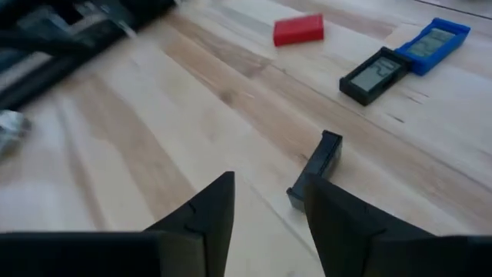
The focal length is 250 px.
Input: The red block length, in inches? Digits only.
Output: 2.3
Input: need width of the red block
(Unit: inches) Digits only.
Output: 1.3
